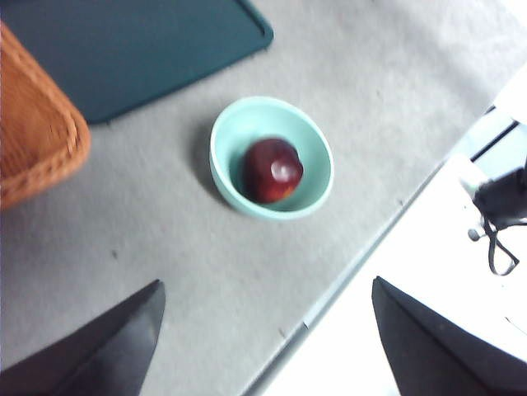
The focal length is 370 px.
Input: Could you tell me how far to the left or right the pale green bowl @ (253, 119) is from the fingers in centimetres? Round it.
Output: About 2 centimetres left, I think.
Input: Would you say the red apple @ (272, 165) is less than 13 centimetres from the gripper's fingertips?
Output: no
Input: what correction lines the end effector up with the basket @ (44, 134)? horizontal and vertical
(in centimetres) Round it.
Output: Shift 17 centimetres left and 2 centimetres up.
